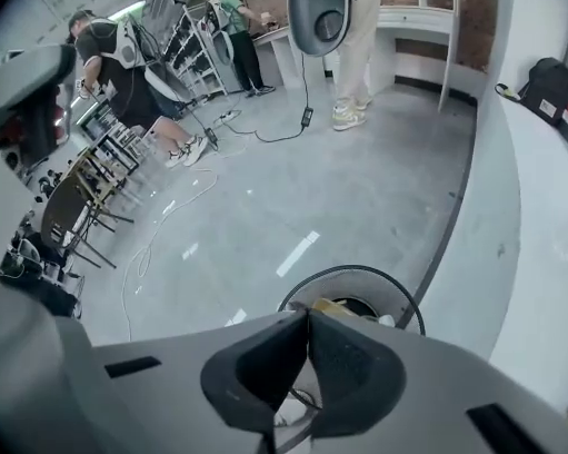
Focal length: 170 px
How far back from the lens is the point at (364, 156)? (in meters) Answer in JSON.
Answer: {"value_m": 0.719}
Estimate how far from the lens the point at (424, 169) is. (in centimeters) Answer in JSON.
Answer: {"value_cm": 56.8}
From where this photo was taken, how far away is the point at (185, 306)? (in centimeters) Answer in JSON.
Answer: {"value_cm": 60.8}
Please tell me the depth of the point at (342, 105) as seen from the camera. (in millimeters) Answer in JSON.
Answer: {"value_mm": 809}
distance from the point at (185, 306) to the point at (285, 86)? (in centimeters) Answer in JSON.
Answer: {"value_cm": 249.9}
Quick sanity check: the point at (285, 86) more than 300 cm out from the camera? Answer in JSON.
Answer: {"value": false}
